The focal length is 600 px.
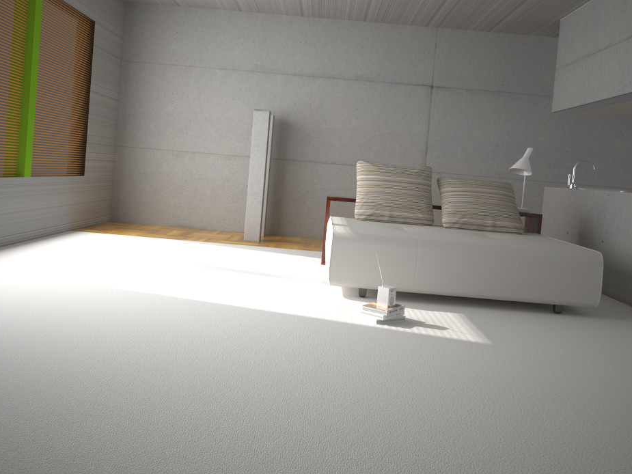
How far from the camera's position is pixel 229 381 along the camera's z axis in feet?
9.07

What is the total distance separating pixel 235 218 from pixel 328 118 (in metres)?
1.97

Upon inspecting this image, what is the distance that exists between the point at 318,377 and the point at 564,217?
16.8 feet

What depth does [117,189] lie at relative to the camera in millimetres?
8687

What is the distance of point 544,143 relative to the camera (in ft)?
28.0

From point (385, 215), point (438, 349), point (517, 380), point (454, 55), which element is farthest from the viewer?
point (454, 55)

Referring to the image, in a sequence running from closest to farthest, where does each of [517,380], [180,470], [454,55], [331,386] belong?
[180,470] < [331,386] < [517,380] < [454,55]

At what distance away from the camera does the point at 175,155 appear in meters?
8.62

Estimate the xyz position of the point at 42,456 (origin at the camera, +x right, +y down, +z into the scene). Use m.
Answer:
(-0.86, 0.69, 1.97)

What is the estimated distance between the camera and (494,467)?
2155 millimetres

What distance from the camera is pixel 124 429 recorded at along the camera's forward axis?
2.20m

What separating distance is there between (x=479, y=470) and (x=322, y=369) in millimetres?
1054

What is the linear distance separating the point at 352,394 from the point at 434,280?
2168mm

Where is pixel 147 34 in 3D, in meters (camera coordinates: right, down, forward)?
(-2.41, -2.89, 8.44)

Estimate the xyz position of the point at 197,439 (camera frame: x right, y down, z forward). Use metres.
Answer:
(-0.41, 0.71, 2.18)

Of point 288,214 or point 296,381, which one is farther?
point 288,214

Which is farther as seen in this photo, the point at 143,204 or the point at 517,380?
the point at 143,204

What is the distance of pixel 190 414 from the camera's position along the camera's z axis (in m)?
2.38

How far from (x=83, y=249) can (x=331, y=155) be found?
150 inches

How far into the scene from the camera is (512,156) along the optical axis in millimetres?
8562

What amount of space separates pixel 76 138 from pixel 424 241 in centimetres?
515

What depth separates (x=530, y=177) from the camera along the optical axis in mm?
8592

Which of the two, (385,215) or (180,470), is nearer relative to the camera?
(180,470)
